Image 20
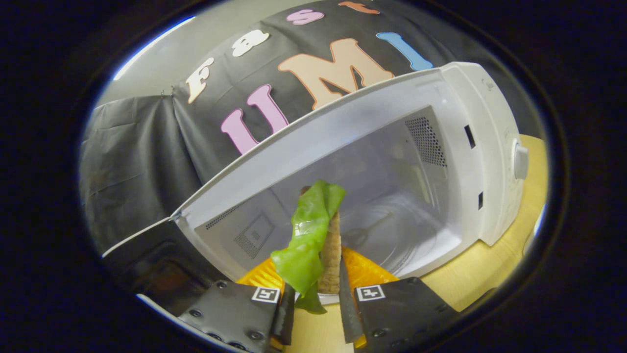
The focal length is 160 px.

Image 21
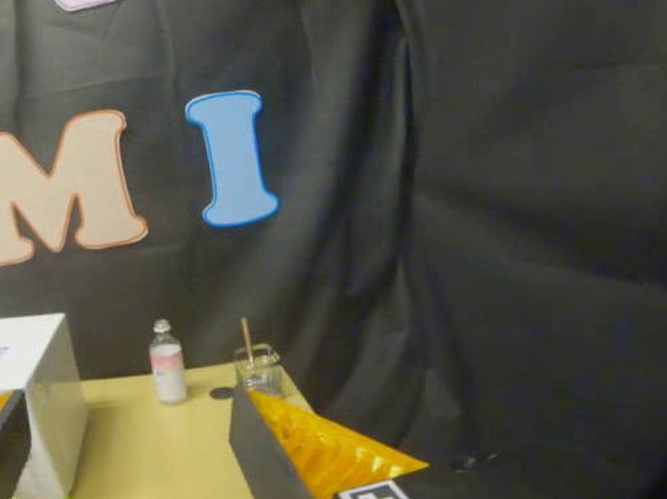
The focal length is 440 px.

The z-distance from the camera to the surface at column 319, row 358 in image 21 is 101.2 cm.
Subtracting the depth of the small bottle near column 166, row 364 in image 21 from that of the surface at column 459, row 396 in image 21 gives 15.4 cm.
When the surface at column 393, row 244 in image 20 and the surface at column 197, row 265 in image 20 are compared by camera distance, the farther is the surface at column 197, row 265 in image 20.
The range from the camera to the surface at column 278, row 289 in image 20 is 6.7 cm.
